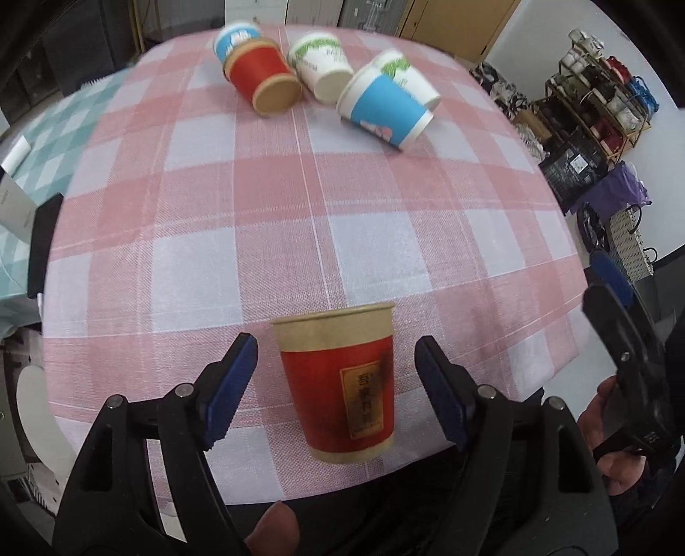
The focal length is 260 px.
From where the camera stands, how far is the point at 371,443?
0.375ft

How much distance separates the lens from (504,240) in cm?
25.1

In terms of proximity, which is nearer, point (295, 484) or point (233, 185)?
point (295, 484)

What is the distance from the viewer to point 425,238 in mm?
227

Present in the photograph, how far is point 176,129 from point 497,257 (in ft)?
1.221

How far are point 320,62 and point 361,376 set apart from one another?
11.80 inches

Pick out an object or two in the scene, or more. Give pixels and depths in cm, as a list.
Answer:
- pink checked tablecloth (266,223): 20.1 cm

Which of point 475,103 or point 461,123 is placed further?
point 475,103

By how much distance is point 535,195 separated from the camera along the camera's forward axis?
0.303 metres

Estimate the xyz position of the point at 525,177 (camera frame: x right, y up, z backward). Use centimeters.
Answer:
(29.4, 14.3, -31.3)

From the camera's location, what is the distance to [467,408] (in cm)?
6.7

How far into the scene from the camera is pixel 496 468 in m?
0.041

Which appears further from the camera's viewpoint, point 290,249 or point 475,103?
point 475,103

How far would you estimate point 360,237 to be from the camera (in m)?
0.214

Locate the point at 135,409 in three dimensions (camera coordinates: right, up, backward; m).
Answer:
(-0.070, -0.049, -0.062)

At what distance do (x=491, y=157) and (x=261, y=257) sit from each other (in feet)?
1.100

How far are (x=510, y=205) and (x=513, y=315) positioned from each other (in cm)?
14.5

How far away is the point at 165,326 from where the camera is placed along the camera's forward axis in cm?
15.9
